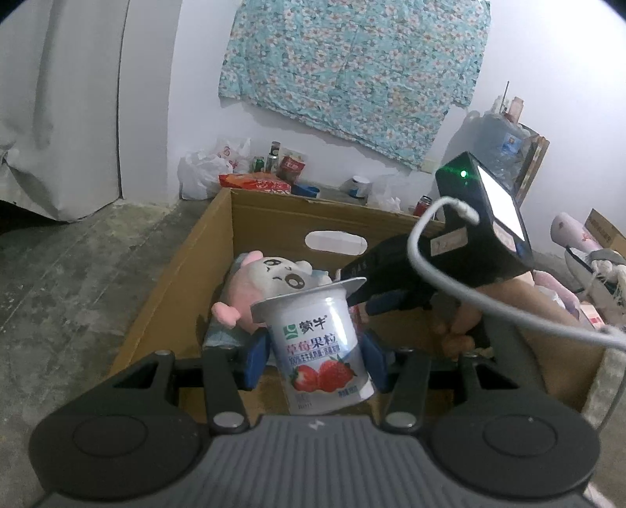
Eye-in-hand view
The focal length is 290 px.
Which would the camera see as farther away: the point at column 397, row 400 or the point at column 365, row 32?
point at column 365, row 32
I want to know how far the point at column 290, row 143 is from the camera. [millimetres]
1513
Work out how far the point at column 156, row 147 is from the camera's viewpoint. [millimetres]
1021
